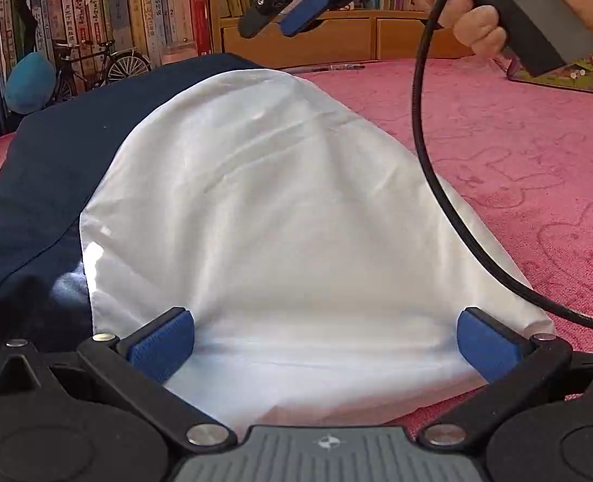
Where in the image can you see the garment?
[276,215]

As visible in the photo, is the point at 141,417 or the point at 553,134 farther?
the point at 553,134

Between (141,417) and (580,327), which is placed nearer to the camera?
(141,417)

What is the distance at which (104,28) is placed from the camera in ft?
1.493

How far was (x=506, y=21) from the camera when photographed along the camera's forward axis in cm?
15.7

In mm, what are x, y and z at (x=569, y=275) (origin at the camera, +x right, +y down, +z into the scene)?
(139, 20, 173)

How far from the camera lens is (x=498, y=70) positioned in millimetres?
541

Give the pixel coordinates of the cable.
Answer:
[430, 171]

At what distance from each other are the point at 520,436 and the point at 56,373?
0.323 ft

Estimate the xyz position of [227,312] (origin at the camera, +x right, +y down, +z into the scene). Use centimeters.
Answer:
(-2.5, 2.6, 14.6)

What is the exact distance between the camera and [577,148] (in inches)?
12.28

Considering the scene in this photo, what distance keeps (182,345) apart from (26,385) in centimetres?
5.4

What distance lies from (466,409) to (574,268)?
0.162 meters

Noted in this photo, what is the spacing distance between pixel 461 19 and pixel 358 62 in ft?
1.417

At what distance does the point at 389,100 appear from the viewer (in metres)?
0.421

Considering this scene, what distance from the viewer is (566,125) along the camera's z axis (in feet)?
1.194

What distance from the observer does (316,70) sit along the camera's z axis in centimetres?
54.1

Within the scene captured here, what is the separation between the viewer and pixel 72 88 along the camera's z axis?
0.460m

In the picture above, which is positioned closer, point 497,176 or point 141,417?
point 141,417
